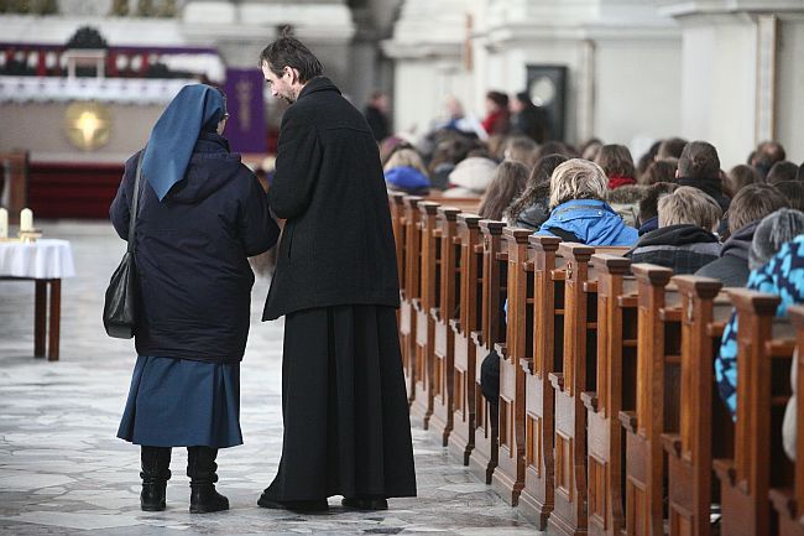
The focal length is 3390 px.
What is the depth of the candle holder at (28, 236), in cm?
2056.1
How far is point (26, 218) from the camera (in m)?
20.546
